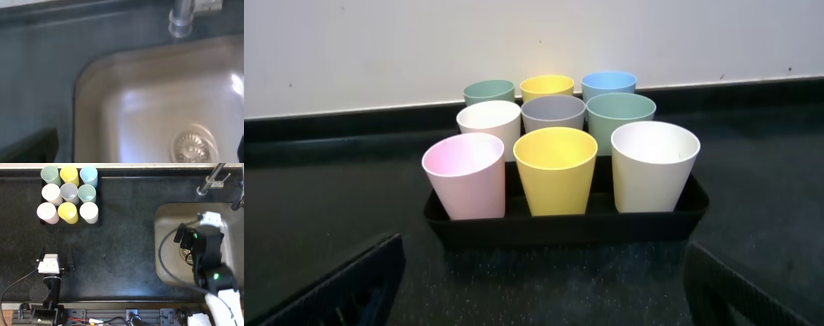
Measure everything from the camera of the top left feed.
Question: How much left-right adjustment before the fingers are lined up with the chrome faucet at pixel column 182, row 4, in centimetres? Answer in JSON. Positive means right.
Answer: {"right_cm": 5.6}

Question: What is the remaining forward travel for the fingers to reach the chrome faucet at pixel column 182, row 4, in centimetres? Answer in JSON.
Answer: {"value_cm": 28.2}

